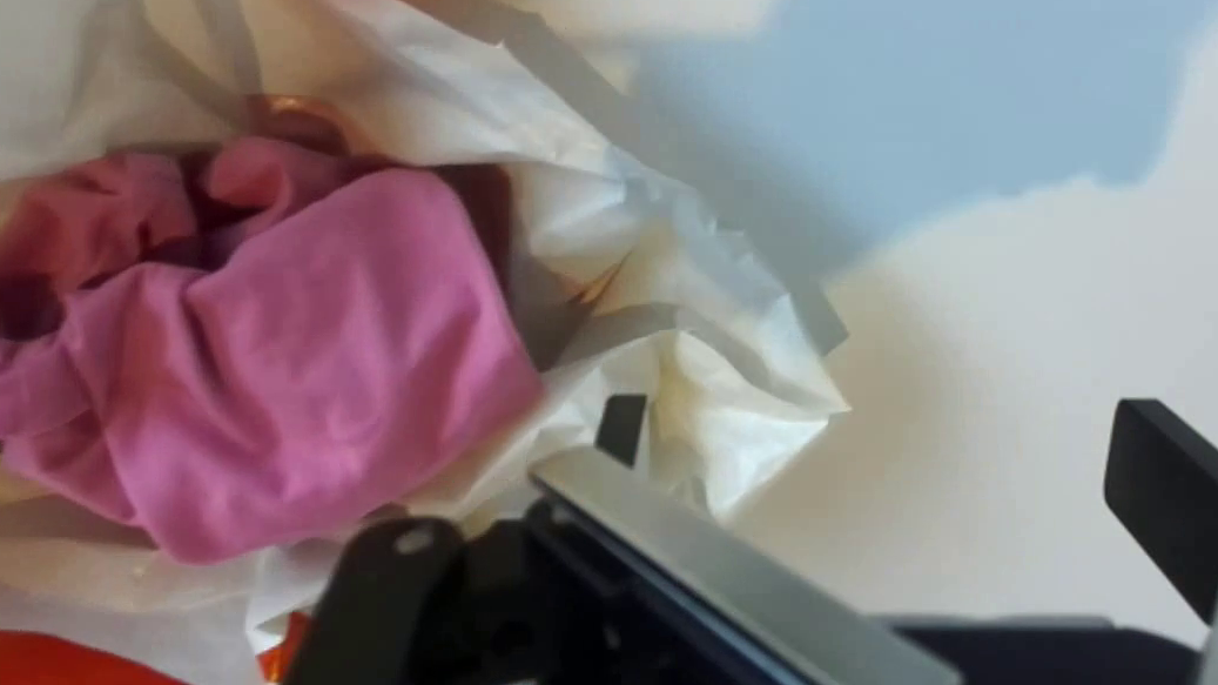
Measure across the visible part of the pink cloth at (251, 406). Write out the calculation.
Actual size ≈ 12.0 cm
Endpoints: (187, 158), (286, 541)
Size in pixels = √((286 − 187)² + (541 − 158)²) = 396 px
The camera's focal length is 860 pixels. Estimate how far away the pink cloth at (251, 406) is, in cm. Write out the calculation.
Distance from the camera = focal length × actual size / size in pixels = 860 × 12.0 / 396 = 26.1 cm
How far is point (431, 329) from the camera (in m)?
0.261
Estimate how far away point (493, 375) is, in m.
0.266
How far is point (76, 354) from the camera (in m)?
0.235
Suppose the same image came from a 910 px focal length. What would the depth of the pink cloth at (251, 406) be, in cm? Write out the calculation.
Distance from the camera = focal length × actual size / size in pixels = 910 × 12.0 / 396 = 27.6 cm
